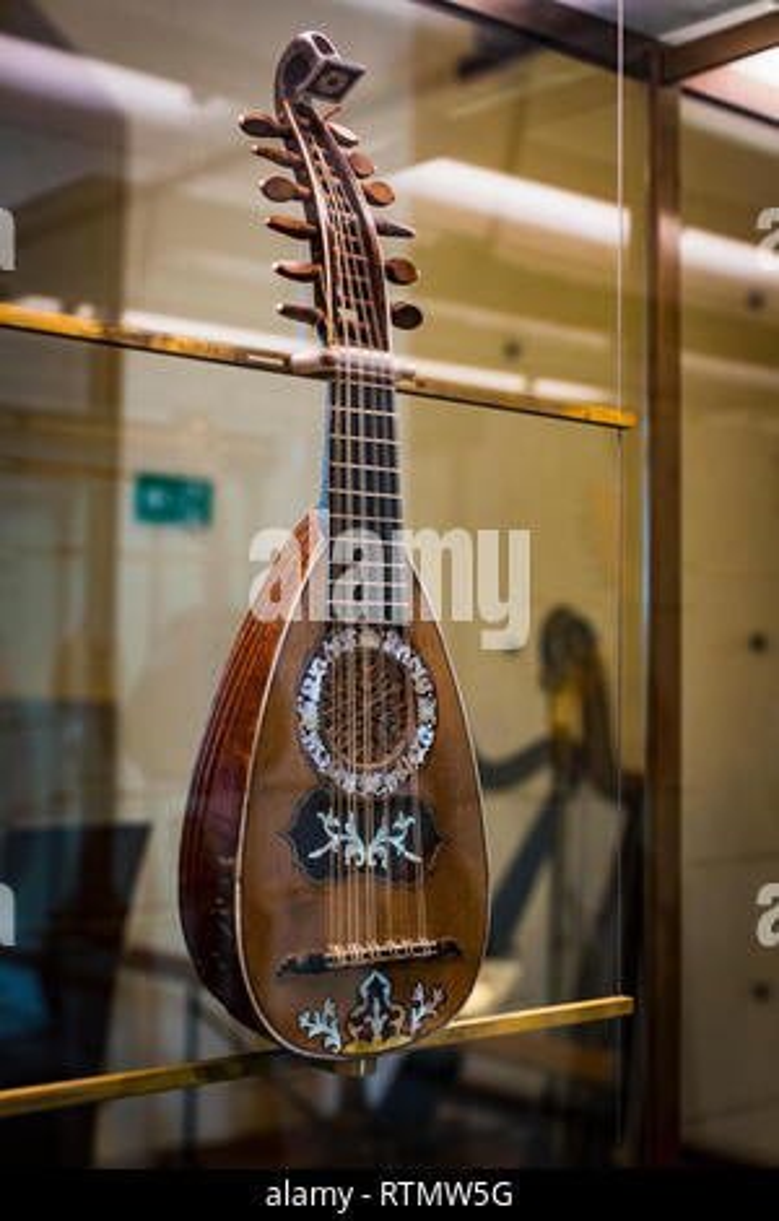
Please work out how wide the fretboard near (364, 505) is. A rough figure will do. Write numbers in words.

Four centimetres.

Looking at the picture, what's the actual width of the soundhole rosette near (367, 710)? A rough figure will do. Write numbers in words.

Ten centimetres.

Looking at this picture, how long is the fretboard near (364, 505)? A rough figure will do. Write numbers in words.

Fourteen centimetres.

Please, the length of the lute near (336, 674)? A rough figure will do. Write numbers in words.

Fifty-seven centimetres.

